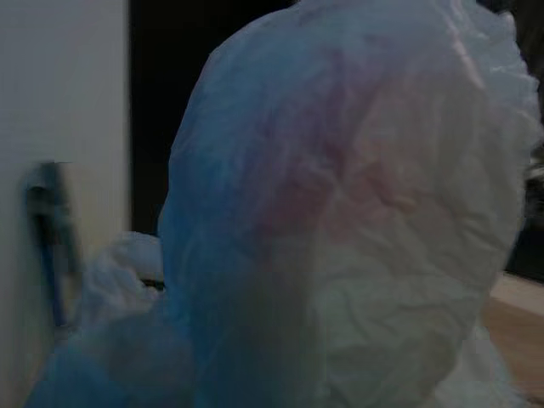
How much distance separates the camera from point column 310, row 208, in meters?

Around 0.103 m.

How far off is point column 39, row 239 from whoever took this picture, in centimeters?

Around 52.2 cm.

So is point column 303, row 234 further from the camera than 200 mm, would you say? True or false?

False.

